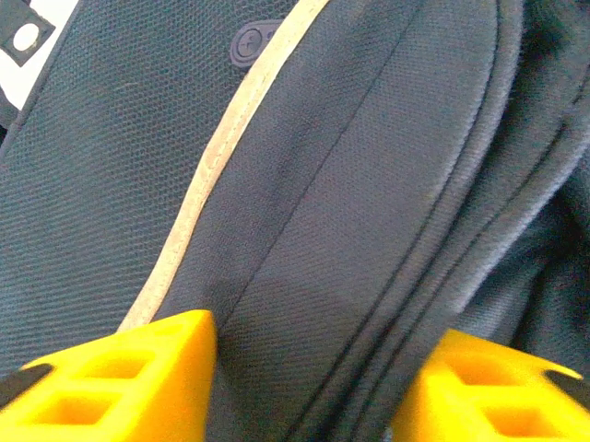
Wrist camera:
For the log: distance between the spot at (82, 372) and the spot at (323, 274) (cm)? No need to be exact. Around 5 centimeters.
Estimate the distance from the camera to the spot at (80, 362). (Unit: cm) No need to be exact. About 7 centimeters.
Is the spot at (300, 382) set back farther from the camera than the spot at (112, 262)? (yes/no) No.
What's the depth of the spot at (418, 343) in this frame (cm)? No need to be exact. Around 7 centimeters.
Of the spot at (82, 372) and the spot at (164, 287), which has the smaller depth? That's the spot at (82, 372).
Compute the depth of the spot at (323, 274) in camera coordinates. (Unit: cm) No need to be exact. 8 centimeters, roughly.
